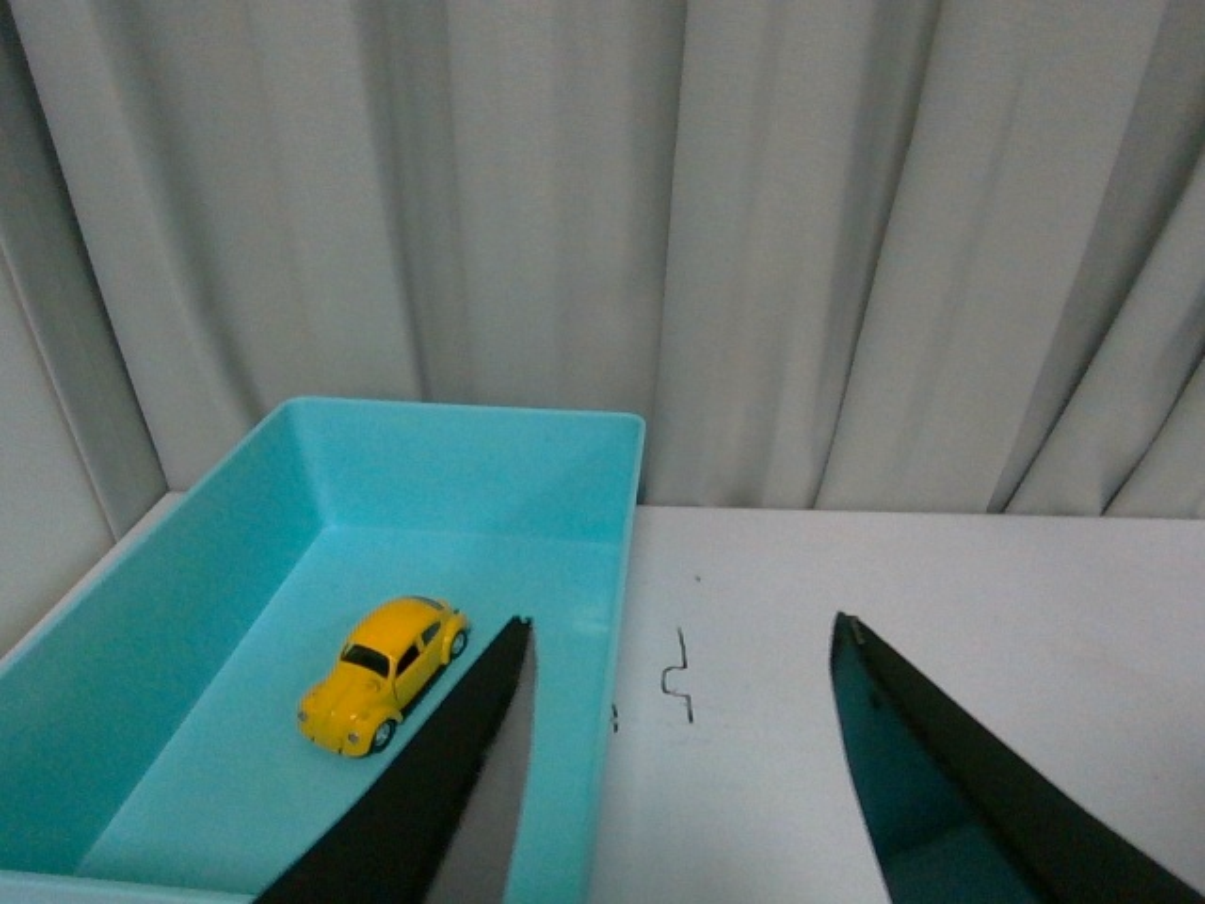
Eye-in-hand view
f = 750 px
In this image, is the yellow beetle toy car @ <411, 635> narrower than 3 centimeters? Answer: No.
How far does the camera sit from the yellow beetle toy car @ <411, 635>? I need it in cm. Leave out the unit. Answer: 39.9
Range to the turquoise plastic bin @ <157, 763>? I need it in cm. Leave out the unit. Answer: 37.6
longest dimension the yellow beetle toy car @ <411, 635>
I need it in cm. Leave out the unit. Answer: 9.6
